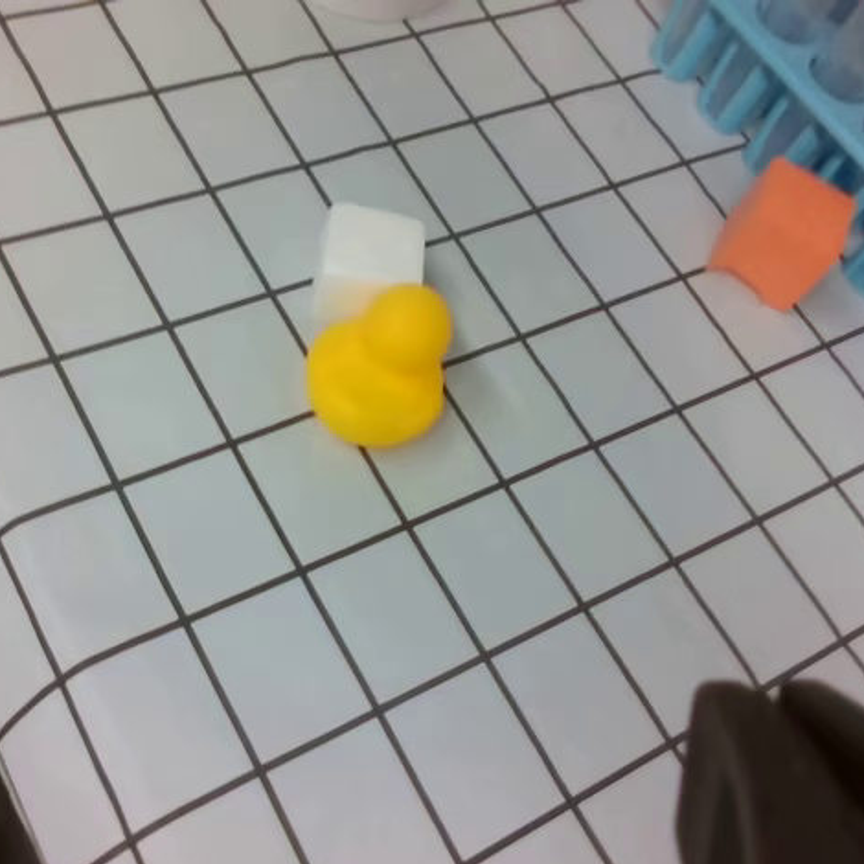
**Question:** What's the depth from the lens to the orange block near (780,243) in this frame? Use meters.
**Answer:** around 0.418 m

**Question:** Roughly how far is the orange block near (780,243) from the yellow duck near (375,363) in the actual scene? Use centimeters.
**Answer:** around 17.7 cm

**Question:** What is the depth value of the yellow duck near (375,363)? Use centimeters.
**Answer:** around 34.6 cm

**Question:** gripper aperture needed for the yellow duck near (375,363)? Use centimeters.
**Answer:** around 4.2 cm

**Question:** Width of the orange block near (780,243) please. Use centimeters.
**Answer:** around 4.2 cm

